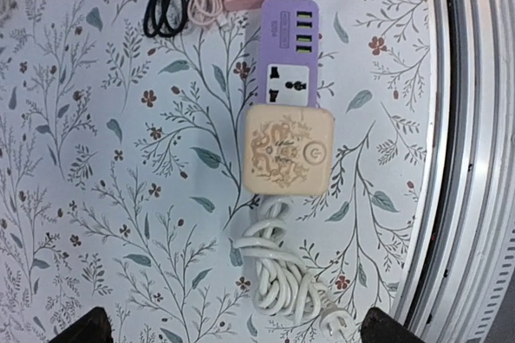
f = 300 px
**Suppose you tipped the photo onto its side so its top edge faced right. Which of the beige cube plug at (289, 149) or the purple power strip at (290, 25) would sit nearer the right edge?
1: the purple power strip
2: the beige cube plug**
1

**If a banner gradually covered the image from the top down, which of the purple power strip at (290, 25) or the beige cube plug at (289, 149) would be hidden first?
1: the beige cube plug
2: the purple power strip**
2

